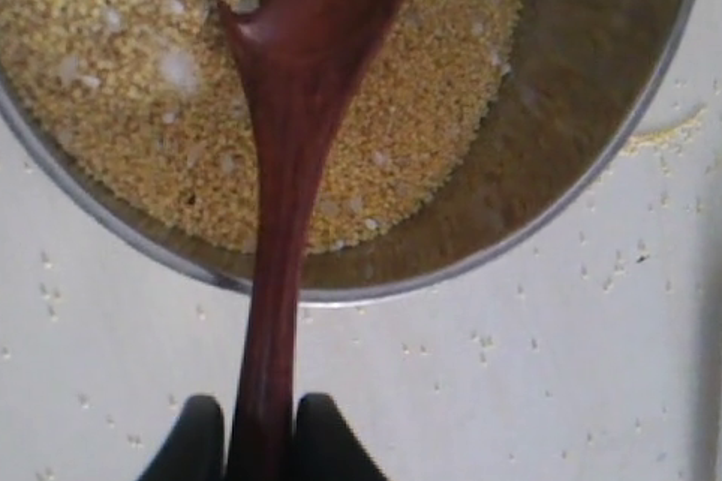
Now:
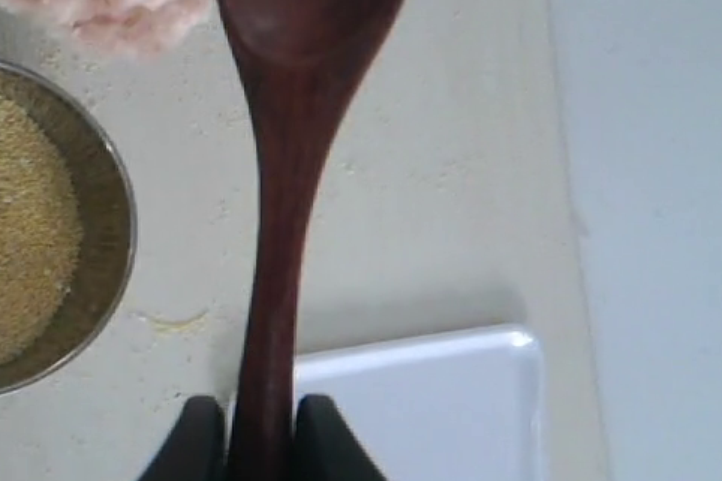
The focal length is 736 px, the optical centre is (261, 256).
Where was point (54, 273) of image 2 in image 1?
[488, 32]
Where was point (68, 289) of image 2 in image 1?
[505, 69]
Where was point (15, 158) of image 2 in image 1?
out of view
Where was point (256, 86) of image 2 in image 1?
moved
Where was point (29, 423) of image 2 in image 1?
[408, 314]
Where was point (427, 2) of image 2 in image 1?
out of view
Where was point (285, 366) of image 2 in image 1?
moved
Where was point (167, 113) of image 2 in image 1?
out of view
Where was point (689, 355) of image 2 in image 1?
out of view
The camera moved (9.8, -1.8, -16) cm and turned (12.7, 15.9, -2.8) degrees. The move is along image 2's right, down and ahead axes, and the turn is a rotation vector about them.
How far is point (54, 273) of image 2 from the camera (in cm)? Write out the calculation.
Same point in image 1: (488, 32)
Lens distortion: small
Corrected for the turn = (488, 32) rotated by (-12.7, -15.9, 2.8) degrees = (278, 214)
Disparity in x = 278 - 54 = 224 px
Pixels from centre = 278 - 261 = 17 px
Depth = (focal length * move right - pixels from centre * move ahead) / disparity = (736 * 9.8 - 17 * (-16)) / 224 = (7212.8 - (-272)) / 224 = 7484.8 / 224 = 33.4 cm
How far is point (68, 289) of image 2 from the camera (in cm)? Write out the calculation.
Same point in image 1: (505, 69)
Lens distortion: small
Corrected for the turn = (505, 69) rotated by (-12.7, -15.9, 2.8) degrees = (292, 248)
Disparity in x = 292 - 68 = 224 px
Pixels from centre = 292 - 261 = 31 px
Depth = (focal length * move right - pixels from centre * move ahead) / disparity = (736 * 9.8 - 31 * (-16)) / 224 = (7212.8 - (-496)) / 224 = 7708.8 / 224 = 34.4 cm
